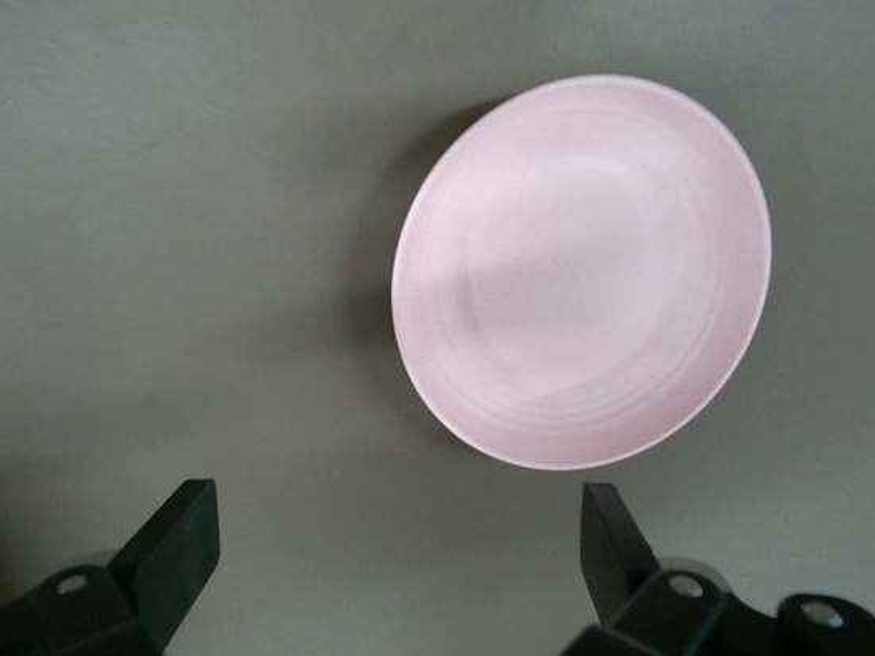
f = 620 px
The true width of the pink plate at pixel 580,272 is 20 cm.
